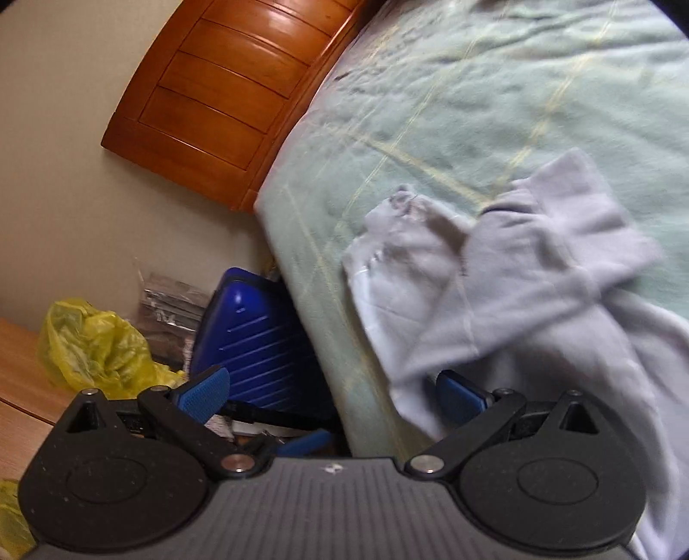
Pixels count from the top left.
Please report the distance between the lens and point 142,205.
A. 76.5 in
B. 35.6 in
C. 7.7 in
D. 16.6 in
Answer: B
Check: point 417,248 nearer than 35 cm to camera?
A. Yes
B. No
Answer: A
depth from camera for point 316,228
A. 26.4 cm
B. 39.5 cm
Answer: B
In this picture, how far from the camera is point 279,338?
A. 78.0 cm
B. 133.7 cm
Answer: A
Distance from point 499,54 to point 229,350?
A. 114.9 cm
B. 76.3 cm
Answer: B
